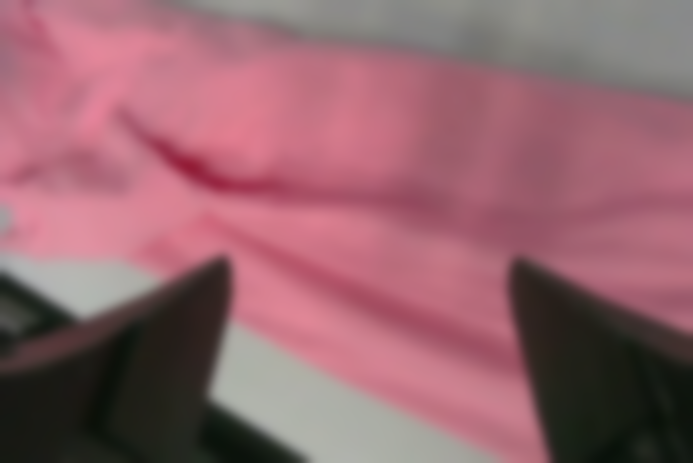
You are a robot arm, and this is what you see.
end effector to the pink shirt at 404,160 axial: 102 mm
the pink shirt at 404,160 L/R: right
